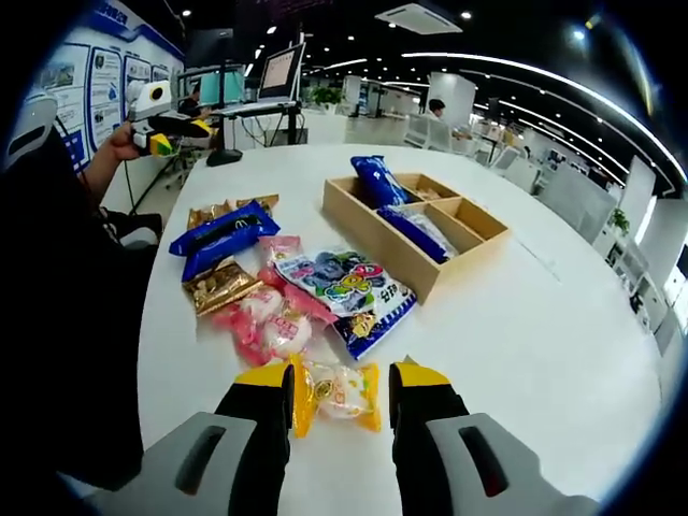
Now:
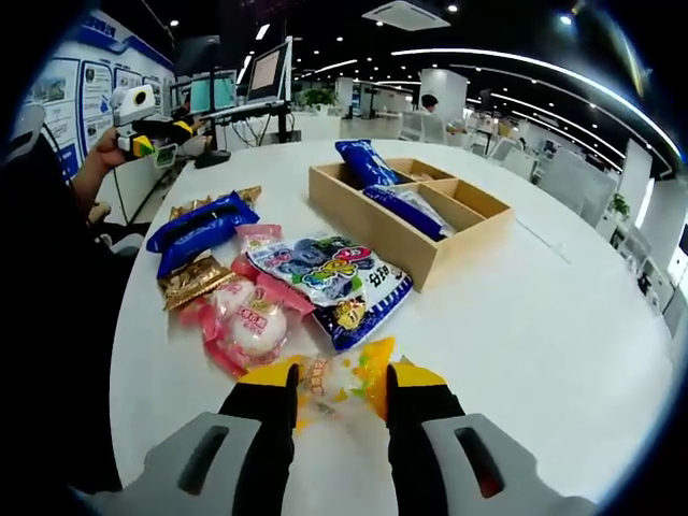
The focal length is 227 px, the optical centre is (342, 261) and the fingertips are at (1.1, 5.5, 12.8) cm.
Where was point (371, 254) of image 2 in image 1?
[383, 272]
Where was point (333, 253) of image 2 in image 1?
[350, 268]
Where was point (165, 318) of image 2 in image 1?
[192, 321]
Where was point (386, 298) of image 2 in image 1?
[393, 312]
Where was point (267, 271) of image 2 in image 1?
[293, 282]
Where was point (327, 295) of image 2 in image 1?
[344, 307]
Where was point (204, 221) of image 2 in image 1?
[230, 230]
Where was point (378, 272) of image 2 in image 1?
[388, 290]
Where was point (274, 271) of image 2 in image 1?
[300, 283]
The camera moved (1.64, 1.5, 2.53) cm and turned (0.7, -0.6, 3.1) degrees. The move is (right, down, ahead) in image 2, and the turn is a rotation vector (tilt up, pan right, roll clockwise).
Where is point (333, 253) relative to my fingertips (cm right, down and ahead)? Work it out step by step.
In image 1: (350, 268)
Lens distortion: small
With the camera's turn undone = (350, 268) rotated by (-0.7, 0.6, -3.1) degrees = (353, 270)
Shift in x = 353 - 333 = 20 px
Pixels from centre = 353 - 342 = 11 px
Depth = (focal length · move right - pixels from centre · move ahead) / shift = (227 · 1.64 - 11 · 2.53) / 20 = (372.28 - 27.83) / 20 = 344.45 / 20 = 17.2 cm
Right of the camera = (x - centre x) · depth / focal length = (333 - 342) · 17.2 / 227 = -0.7 cm
Down from the camera = (y - centre y) · depth / focal length = (253 - 261) · 17.2 / 227 = -0.6 cm
From the fingertips = (right, down, depth) - fingertips = (-0.7, -0.6, 17.2) - (1.1, 5.5, 12.8) = (-1.8, -6.1, 4.4) cm
Is that point where the fingertips would close? no
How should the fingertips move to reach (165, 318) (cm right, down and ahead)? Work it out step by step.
In image 1: (192, 321)
Lens distortion: too large to triangulate
Depth ≈ 13.6 cm
Right of the camera ≈ -14.2 cm
Down from the camera ≈ 4.6 cm
From the fingertips = (right, down, depth) - fingertips = (-14.2, 4.6, 13.6) - (1.1, 5.5, 12.8) = (-15.3, -0.9, 0.8) cm
Is that point where the fingertips would close? no
